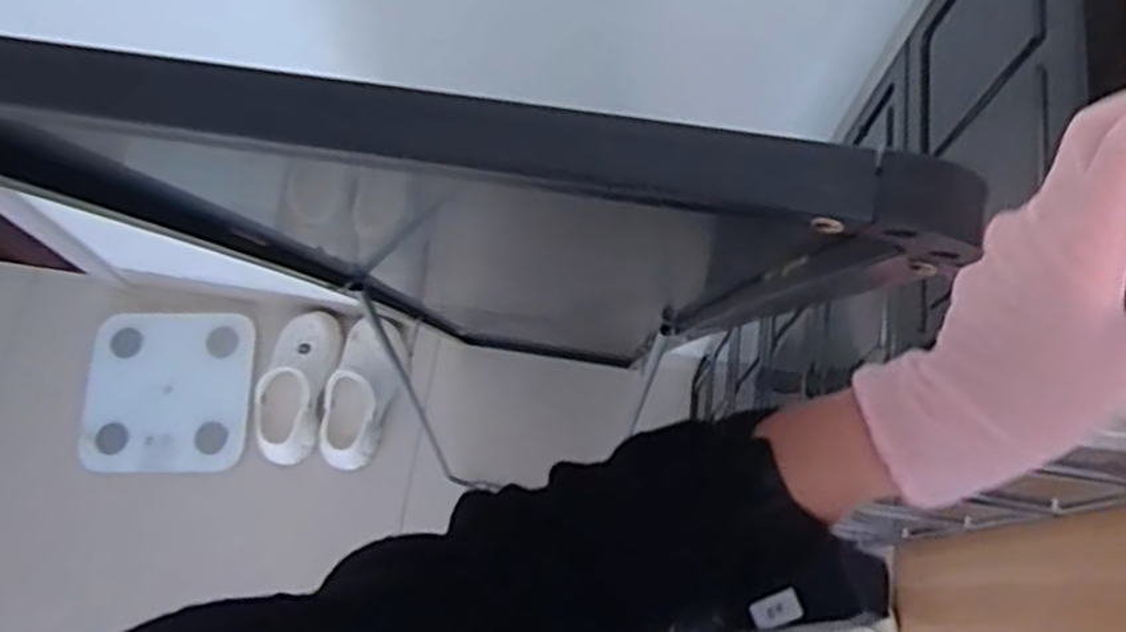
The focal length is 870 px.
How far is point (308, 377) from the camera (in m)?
1.440
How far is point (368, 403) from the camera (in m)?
1.456
